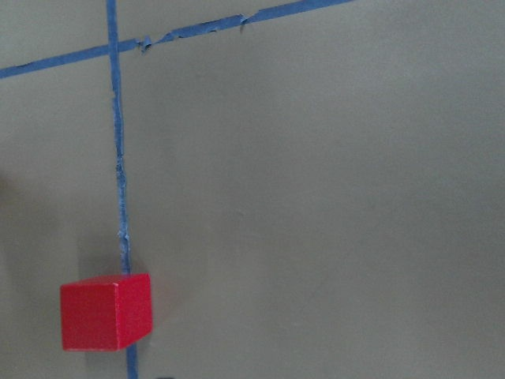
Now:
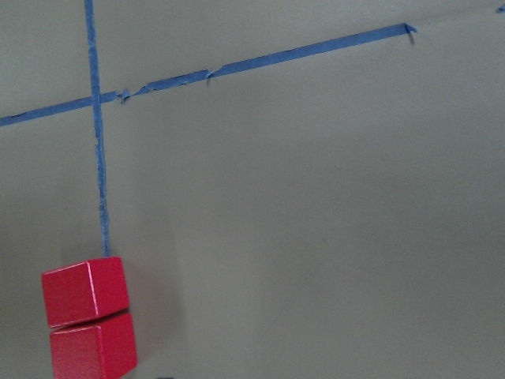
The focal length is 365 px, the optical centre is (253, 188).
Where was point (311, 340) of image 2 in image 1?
[354, 316]
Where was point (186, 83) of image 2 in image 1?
[217, 29]
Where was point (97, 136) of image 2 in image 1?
[114, 88]
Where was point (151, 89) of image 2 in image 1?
[176, 36]
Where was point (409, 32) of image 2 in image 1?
out of view
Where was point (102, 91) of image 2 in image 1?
[120, 39]
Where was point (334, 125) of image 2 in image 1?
[387, 77]
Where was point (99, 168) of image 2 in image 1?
[117, 124]
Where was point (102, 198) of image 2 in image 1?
[120, 157]
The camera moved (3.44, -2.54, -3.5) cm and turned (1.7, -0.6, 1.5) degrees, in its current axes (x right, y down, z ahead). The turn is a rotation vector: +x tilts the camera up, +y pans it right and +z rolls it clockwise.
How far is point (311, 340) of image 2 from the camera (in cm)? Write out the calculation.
In image 1: (354, 316)
Lens distortion: small
With the camera's turn undone = (354, 316) rotated by (-1.7, 0.6, -1.5) degrees = (363, 326)
Parallax in x = 363 − 311 = 52 px
Pixels from centre = 363 − 253 = 110 px
Depth = (focal length × move right − pixels from centre × move ahead) / parallax = (365 × 3.44 − 110 × (-3.5)) / 52 = (1255.6 − (-385)) / 52 = 1640.6 / 52 = 31.5 cm
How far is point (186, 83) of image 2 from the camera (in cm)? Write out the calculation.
In image 1: (217, 29)
Lens distortion: small
With the camera's turn undone = (217, 29) rotated by (-1.7, 0.6, -1.5) degrees = (217, 43)
Parallax in y = 43 − 83 = -40 px
Pixels from centre = 43 − 188 = -145 px
Depth = (focal length × move down − pixels from centre × move ahead) / parallax = (365 × (-2.54) − (-145) × (-3.5)) / (-40) = (-927.1 − 507.5) / (-40) = -1434.6 / (-40) = 35.9 cm
